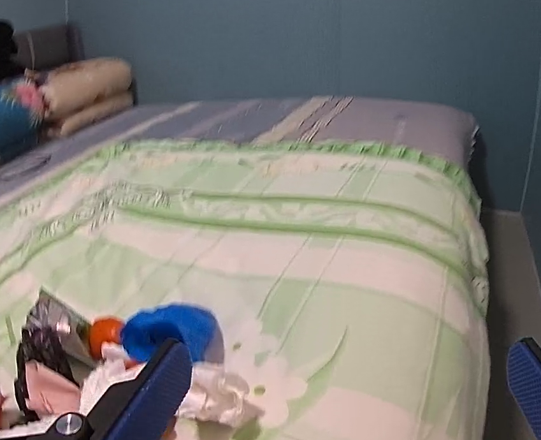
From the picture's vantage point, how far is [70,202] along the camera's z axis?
0.751 metres

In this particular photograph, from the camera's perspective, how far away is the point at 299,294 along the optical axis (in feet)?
1.262

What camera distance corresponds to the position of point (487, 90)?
4.421ft

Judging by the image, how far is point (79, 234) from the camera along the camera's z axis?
0.612 metres

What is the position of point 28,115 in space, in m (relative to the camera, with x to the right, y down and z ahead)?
(-1.063, -0.440, 1.412)

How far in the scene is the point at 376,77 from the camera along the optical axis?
154.0 centimetres

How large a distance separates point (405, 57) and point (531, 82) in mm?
536

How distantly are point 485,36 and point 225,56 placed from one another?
3.889 ft

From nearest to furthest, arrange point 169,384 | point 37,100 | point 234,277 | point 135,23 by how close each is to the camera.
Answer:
point 169,384 → point 234,277 → point 37,100 → point 135,23

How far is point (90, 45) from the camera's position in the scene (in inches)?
84.06

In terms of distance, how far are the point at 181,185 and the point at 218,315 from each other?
0.404m

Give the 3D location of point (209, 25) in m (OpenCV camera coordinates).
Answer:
(-0.335, -0.945, 1.757)

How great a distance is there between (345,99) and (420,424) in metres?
1.498

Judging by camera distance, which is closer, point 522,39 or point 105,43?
point 522,39

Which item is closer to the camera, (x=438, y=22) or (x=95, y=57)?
(x=438, y=22)

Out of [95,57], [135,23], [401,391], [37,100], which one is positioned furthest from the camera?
[95,57]

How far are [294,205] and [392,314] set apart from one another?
0.269 meters

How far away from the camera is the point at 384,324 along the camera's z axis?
32.5cm

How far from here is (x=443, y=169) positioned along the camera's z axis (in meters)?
0.739

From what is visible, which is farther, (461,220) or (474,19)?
(474,19)

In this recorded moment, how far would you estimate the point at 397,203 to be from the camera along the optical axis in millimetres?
528

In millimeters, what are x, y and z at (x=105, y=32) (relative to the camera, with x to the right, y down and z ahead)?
(-1056, -1111, 2045)

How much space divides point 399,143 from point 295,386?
0.796 metres
